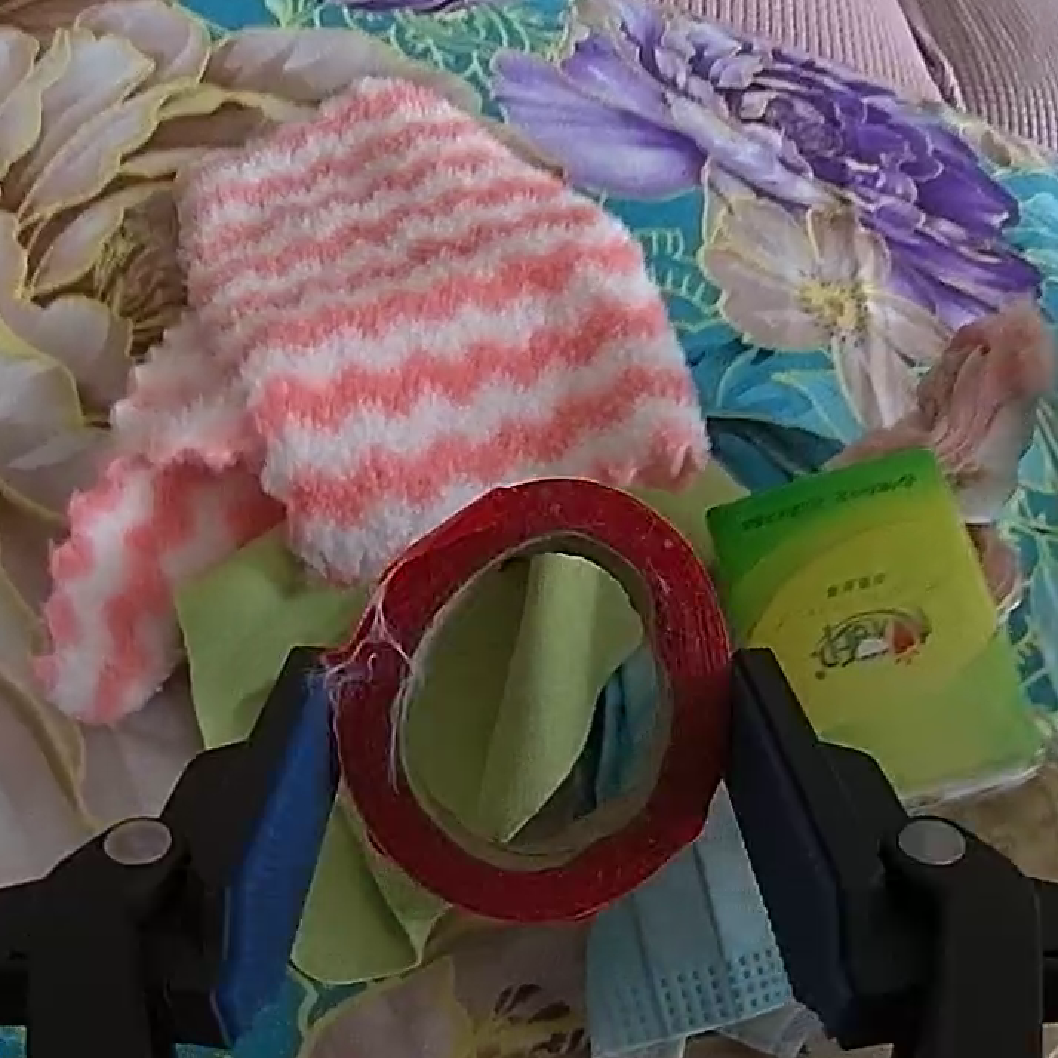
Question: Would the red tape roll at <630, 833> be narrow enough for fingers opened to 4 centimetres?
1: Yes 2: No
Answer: 2

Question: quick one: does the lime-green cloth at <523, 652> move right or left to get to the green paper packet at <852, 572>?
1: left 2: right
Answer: 2

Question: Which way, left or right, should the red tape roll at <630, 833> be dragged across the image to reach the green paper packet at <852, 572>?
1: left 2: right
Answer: 2

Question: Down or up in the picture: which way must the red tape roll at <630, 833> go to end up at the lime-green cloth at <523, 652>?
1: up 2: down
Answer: 1

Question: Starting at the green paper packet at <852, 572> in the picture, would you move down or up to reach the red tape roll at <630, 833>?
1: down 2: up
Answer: 1

